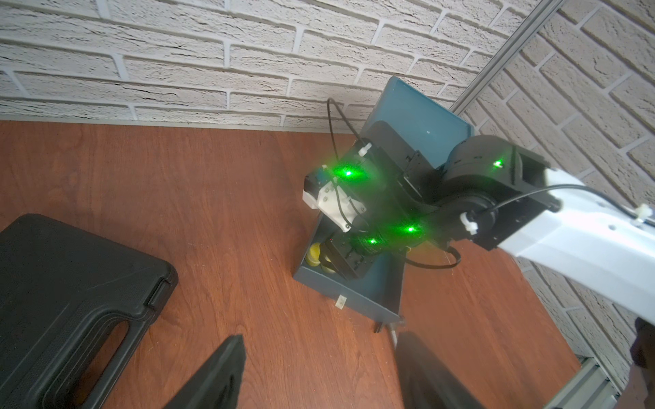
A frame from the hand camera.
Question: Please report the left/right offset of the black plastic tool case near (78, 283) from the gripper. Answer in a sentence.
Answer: Laterally, the black plastic tool case lies away from the gripper tips by 11.3 in left.

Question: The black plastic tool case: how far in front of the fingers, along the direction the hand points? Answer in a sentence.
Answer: The remaining forward travel before the fingers are even with the black plastic tool case is 5.6 in.

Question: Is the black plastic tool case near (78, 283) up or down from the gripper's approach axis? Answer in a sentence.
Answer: In gripper coordinates, the vertical direction toward the black plastic tool case near (78, 283) is down.

